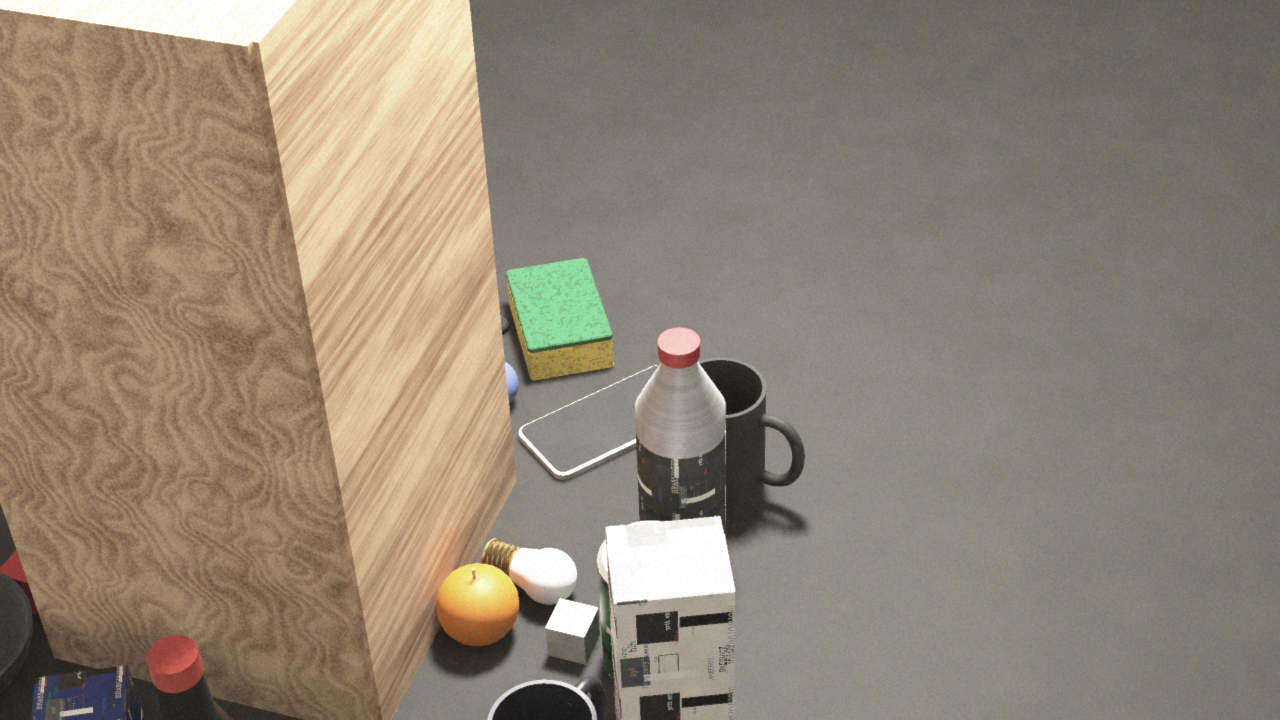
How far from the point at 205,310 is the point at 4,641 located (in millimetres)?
438

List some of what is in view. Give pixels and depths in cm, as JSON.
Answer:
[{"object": "bulb", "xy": [534, 570], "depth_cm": 143.1}, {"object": "sponge", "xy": [560, 319], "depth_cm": 165.4}]

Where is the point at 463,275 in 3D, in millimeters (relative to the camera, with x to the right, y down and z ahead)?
(-125, -60, 1354)

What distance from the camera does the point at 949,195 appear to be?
6.035 ft

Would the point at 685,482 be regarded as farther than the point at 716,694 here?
Yes

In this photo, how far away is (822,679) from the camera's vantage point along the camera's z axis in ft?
4.567

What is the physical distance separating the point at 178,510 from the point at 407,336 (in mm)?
189

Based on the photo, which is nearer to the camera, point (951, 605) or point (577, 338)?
point (951, 605)

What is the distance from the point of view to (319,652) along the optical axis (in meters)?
1.319

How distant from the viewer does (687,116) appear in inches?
77.03

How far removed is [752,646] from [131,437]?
1.569ft

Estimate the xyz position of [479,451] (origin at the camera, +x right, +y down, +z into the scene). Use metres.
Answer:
(-0.122, 0.069, 1.456)

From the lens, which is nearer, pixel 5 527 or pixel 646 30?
pixel 5 527

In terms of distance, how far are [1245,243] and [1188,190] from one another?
0.092 meters

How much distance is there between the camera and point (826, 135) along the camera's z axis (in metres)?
1.923

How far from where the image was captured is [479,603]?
1.390 m

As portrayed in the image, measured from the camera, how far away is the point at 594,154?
1910mm

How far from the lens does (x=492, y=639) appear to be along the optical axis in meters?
1.405
